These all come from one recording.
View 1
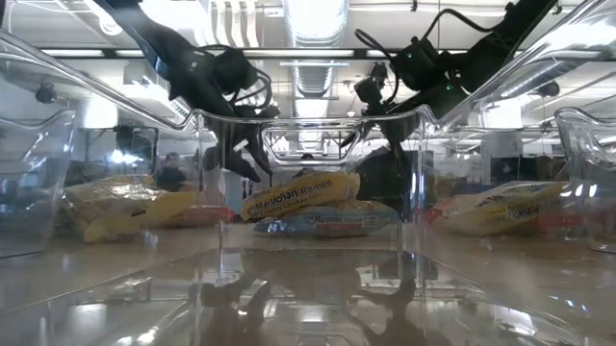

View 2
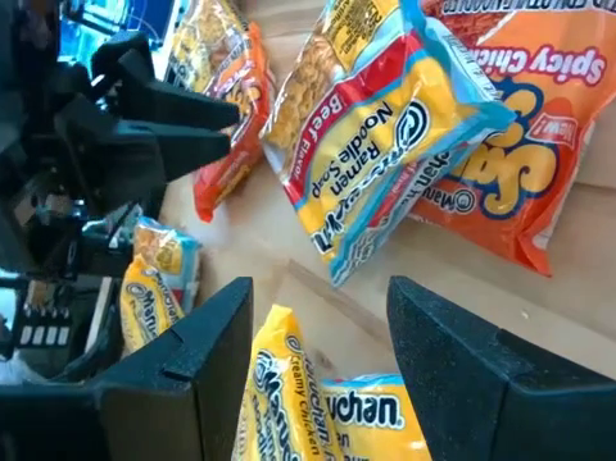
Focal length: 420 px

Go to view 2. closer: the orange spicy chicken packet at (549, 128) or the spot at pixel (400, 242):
orange spicy chicken packet at (549, 128)
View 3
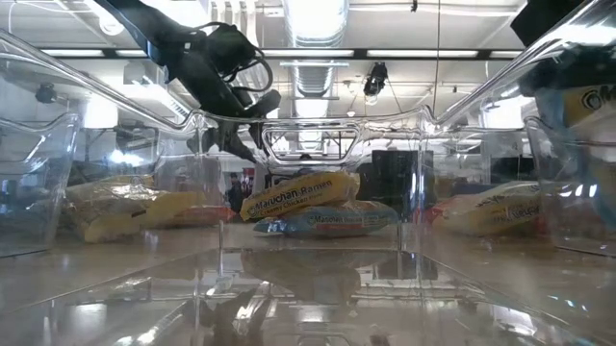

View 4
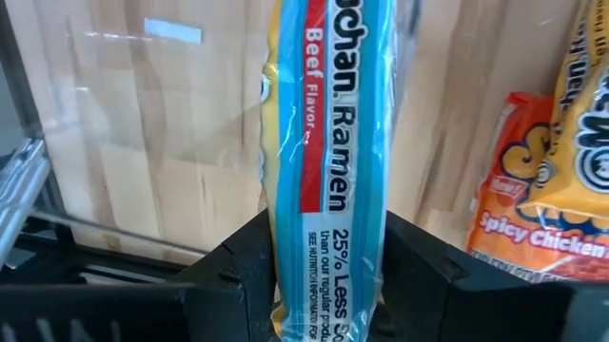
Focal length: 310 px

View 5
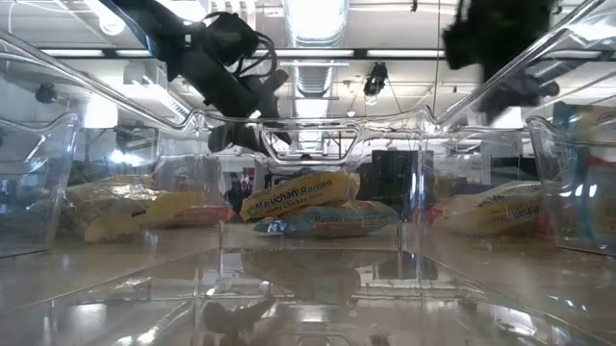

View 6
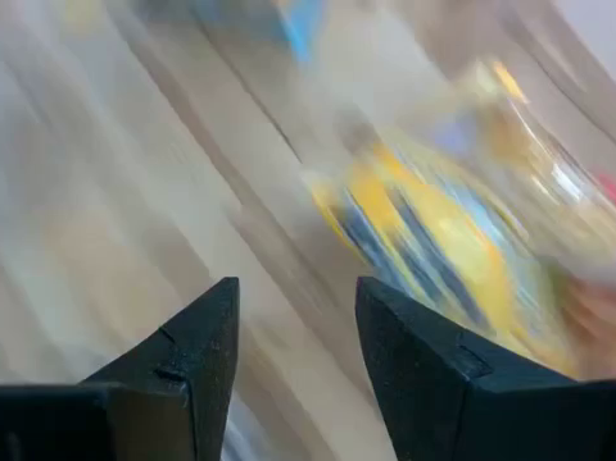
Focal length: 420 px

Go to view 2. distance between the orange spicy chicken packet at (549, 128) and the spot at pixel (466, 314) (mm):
109
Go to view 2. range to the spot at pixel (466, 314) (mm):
85
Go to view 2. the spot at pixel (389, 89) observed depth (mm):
180
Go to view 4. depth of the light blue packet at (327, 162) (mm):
75
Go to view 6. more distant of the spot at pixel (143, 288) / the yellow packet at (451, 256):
spot at pixel (143, 288)
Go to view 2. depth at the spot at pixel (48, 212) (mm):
189
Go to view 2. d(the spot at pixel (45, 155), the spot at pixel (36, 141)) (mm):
7
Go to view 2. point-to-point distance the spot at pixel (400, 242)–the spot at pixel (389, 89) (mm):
96
